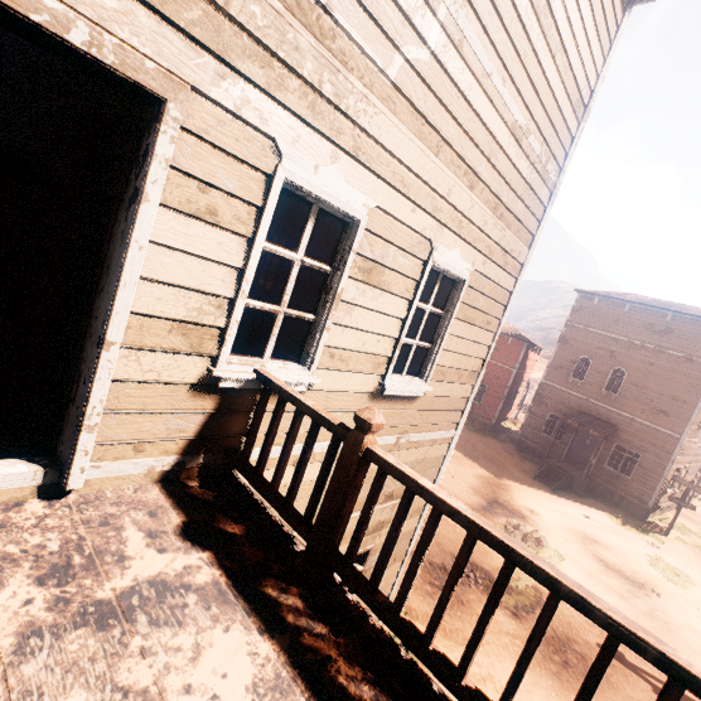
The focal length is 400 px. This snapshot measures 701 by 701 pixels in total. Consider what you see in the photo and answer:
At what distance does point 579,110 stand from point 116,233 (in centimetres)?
605

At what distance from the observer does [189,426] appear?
2955mm

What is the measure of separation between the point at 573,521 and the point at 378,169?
1986cm

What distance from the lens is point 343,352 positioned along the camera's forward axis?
3829 mm

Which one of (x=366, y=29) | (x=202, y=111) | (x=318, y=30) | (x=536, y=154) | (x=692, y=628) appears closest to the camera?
(x=202, y=111)

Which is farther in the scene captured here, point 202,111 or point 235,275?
point 235,275

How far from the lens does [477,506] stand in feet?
52.3

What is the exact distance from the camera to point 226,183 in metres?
2.52

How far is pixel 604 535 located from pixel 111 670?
21.2 m

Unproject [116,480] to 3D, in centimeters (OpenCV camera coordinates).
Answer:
(-153, 86, 272)

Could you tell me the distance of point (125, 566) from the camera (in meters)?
2.15

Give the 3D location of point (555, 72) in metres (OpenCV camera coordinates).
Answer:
(2.43, -3.29, 4.69)

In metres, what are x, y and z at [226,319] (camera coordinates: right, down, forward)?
(-0.86, -0.21, 2.85)

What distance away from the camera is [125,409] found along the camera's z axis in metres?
2.58

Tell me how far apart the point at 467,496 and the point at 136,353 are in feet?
54.1

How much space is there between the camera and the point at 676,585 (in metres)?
15.2

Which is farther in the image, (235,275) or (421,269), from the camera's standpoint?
(421,269)

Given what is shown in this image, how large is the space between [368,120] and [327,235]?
5754 millimetres

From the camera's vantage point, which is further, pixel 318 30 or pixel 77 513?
pixel 318 30

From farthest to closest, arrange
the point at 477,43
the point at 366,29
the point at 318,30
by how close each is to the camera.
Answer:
the point at 477,43
the point at 366,29
the point at 318,30

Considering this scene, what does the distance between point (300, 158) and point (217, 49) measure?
2.42ft

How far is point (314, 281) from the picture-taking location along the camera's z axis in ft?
29.0

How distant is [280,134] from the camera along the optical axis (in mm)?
2643
